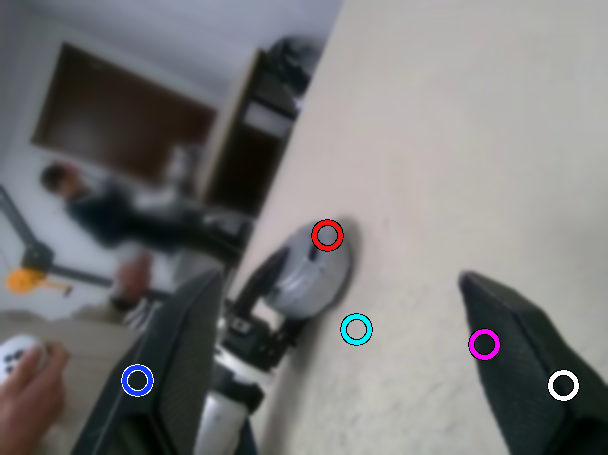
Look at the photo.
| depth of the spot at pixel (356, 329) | 27.9 cm |
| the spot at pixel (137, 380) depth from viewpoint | 6.4 cm |
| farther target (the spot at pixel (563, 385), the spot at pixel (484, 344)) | the spot at pixel (484, 344) |
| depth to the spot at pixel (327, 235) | 32.3 cm |
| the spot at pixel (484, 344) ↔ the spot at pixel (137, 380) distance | 7.7 cm |
